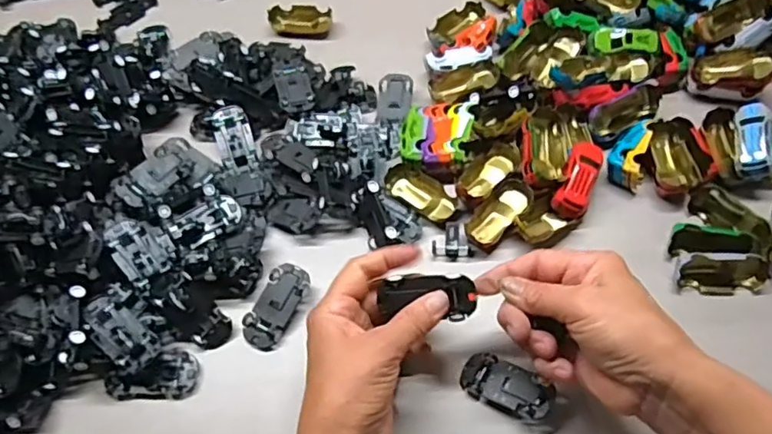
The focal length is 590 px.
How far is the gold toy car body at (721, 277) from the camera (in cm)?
44.0
